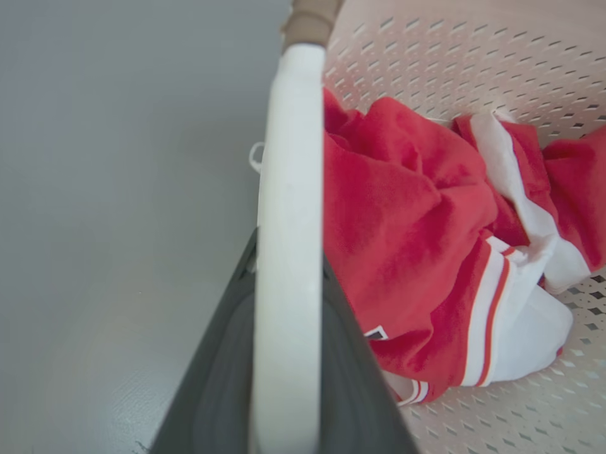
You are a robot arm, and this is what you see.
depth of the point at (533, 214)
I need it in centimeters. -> 17.0 cm
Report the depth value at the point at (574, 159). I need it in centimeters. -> 17.7 cm
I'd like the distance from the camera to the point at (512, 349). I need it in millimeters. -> 170 mm
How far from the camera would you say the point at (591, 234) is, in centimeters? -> 17.4 cm
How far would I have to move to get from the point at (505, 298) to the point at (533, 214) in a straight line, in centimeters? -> 5.1 cm
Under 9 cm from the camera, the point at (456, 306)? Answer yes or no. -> no
